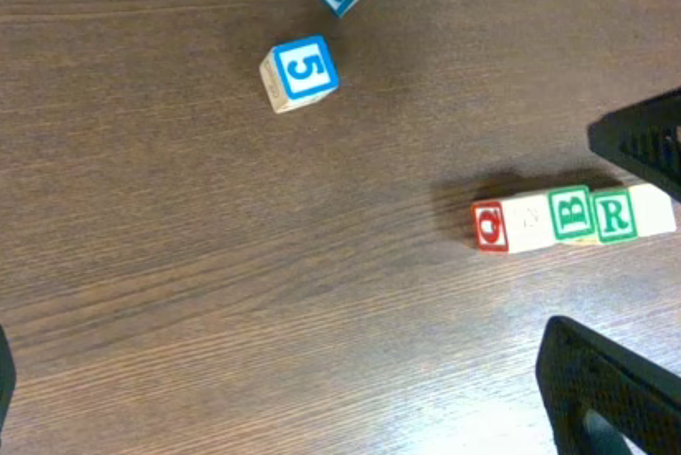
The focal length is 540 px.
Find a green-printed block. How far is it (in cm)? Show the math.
Location: (569, 199)
Endpoints: (567, 187), (577, 237)
Apparent size = sqrt((577 - 567)^2 + (237 - 187)^2) = 51 px
Actual size ≈ 2.9 cm
Depth = focal length * actual size / apparent size = 540 * 2.9 / 51 = 30.7 cm
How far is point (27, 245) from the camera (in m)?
0.266
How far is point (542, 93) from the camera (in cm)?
35.7
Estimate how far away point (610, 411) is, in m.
0.075
